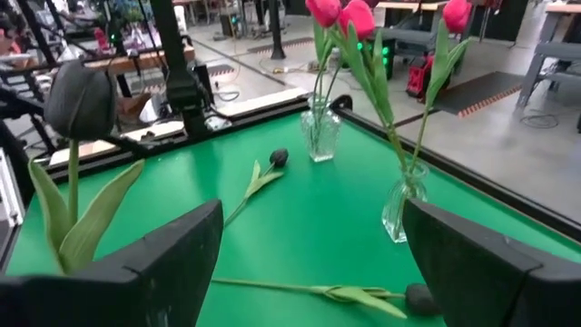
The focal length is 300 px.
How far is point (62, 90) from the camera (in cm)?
16.3
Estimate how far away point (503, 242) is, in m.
0.07
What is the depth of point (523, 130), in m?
2.40
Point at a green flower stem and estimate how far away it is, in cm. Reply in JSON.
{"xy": [73, 143], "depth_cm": 17.6}
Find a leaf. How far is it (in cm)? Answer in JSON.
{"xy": [79, 244], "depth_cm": 18.0}
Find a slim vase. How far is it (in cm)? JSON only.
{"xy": [408, 189], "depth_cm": 41.2}
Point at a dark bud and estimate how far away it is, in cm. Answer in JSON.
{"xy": [79, 109], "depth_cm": 16.4}
